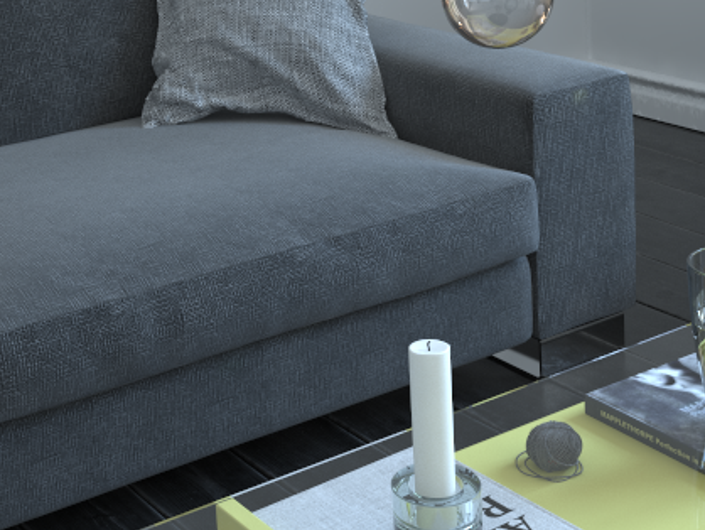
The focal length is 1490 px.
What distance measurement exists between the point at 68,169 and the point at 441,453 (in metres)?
1.24

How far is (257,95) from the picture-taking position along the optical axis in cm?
261

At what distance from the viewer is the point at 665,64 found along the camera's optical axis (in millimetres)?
3810

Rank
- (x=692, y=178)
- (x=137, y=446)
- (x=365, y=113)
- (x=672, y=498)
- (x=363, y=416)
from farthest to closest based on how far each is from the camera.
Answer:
(x=672, y=498), (x=692, y=178), (x=365, y=113), (x=363, y=416), (x=137, y=446)

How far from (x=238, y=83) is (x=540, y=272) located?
2.00 ft

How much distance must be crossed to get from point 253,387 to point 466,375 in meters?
0.51

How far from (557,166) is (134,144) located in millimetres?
696

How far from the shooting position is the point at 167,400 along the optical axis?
2053 mm

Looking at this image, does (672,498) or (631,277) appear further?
(672,498)

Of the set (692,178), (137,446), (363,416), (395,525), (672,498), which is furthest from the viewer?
(672,498)

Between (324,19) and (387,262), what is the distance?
574 mm

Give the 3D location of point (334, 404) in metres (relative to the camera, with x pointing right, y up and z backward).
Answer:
(-0.03, -0.20, -2.24)

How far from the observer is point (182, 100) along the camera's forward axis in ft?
8.50

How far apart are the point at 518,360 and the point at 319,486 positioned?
380 inches

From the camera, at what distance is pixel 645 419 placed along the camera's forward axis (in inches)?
462

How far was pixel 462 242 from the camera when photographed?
2248 millimetres

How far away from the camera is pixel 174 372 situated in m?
2.05

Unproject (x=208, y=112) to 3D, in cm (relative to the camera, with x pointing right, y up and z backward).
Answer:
(-25, 27, -262)

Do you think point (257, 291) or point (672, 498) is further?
point (672, 498)

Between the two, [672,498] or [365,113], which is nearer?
[365,113]

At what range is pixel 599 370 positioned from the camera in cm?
1259

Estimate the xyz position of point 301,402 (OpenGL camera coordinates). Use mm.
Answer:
(-76, -192, -2195)

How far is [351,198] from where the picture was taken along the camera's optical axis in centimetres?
221
